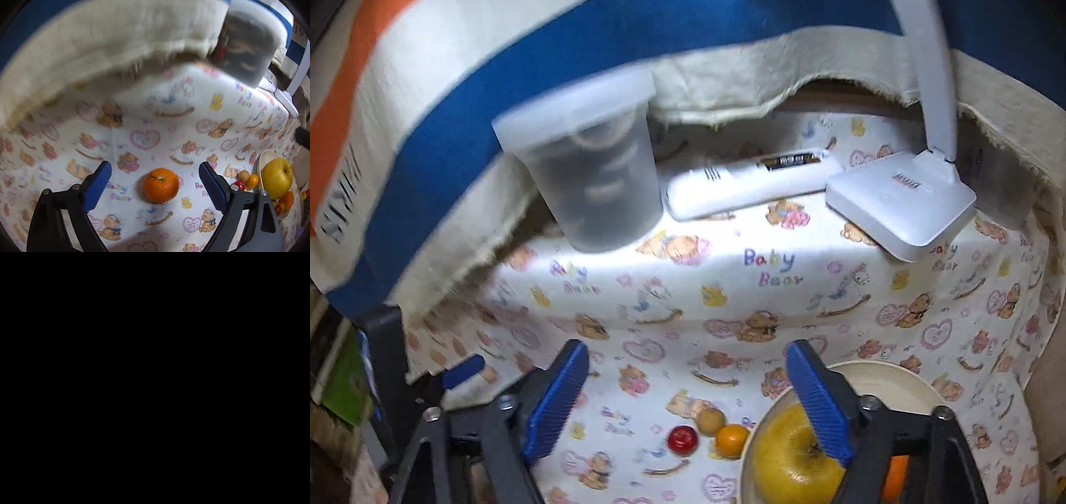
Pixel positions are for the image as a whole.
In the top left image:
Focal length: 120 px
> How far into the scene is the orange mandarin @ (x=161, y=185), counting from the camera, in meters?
0.124 meters
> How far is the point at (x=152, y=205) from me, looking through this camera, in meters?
0.134 meters
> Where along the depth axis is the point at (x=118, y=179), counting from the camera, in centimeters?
15.0 centimeters
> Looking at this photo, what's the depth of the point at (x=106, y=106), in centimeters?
10.5 centimeters
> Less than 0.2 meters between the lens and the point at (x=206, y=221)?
yes
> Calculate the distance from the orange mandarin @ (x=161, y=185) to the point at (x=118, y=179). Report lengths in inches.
2.5 inches
